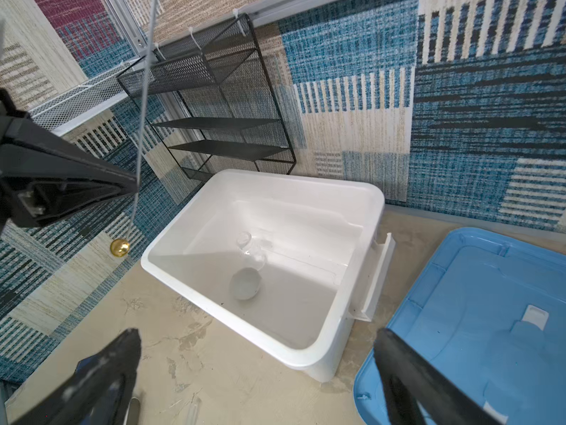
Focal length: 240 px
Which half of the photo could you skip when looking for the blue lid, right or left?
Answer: Left
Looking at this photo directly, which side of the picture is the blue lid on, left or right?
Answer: Right
